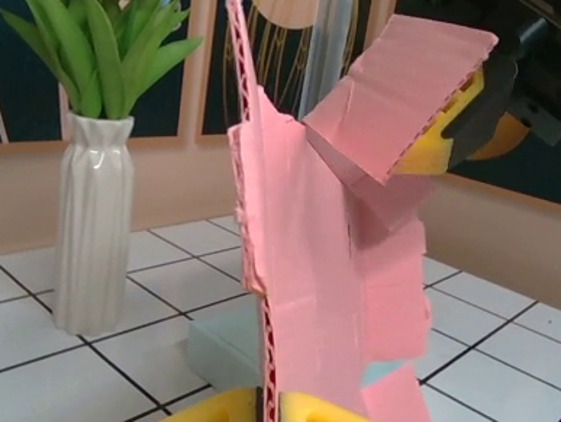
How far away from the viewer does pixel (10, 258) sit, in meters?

0.591 m

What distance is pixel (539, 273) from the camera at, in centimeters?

75.3 cm

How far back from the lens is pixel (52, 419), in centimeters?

37.2 cm

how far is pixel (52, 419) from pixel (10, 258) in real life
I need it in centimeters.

27.0 cm

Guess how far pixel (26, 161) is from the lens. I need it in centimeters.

62.5 cm

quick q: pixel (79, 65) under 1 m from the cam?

yes

